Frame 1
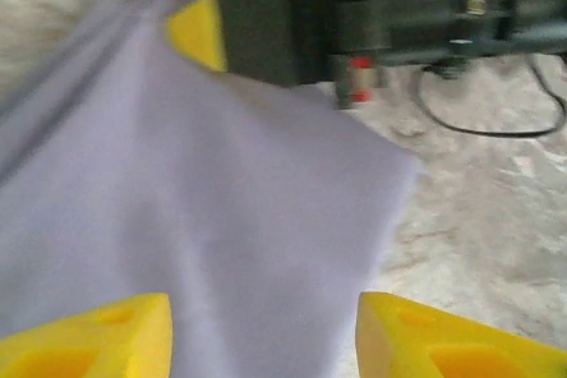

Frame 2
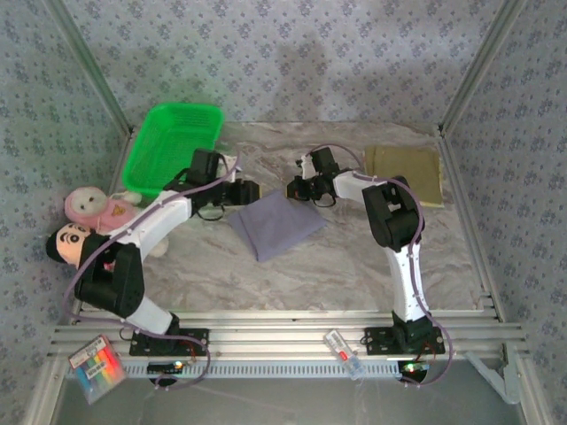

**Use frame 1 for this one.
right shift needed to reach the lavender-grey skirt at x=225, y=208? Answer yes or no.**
No

